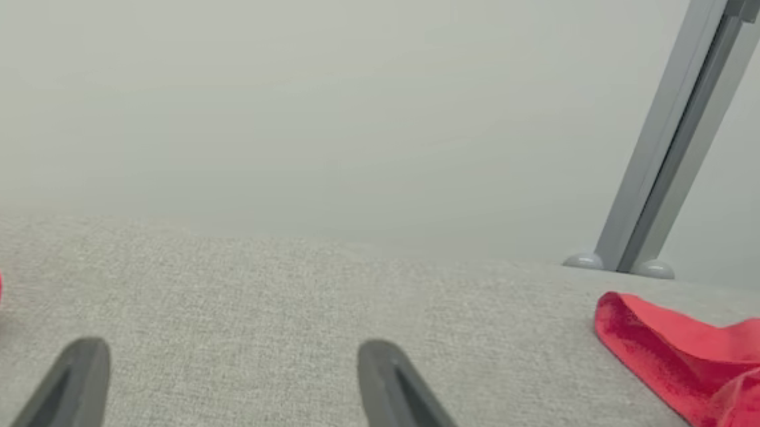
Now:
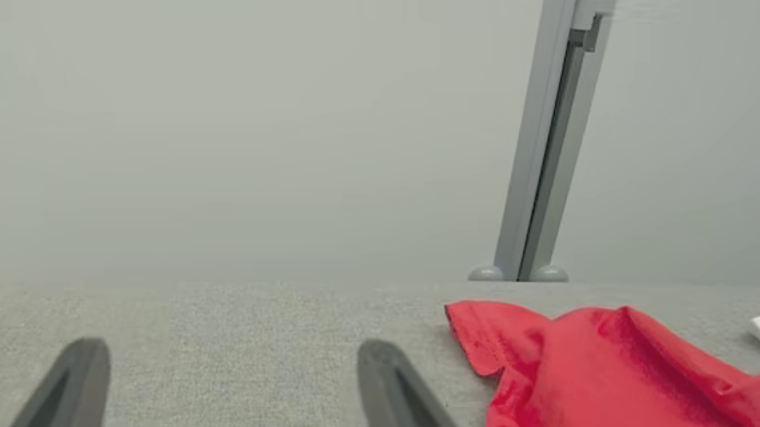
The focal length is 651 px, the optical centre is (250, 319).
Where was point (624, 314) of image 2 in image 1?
out of view
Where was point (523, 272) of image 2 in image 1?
[625, 263]
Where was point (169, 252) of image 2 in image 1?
[238, 196]
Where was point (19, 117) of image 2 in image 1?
[95, 31]
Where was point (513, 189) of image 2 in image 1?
[630, 171]
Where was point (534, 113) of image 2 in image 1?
[671, 87]
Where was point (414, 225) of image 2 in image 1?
[511, 198]
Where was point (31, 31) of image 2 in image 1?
out of view
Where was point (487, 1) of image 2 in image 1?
out of view
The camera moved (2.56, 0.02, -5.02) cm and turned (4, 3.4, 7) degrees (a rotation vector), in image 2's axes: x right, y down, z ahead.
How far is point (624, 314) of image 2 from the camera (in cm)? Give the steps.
Same point in image 1: out of view, so can't triangulate
Depth ≈ 32.7 cm
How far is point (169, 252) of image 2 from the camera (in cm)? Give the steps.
Same point in image 1: (238, 196)
Lens distortion: small
With the camera's turn undone = (238, 196) rotated by (-4, -3.4, -7) degrees = (188, 247)
Parallax in x = 188 − 169 = 19 px
Pixels from centre = 188 − 250 = -62 px
Depth = (focal length × move right − pixels from centre × move ahead) / parallax = (651 × 2.56 − (-62) × (-5.02)) / 19 = (1666.56 − 311.24) / 19 = 1355.32 / 19 = 71.3 cm
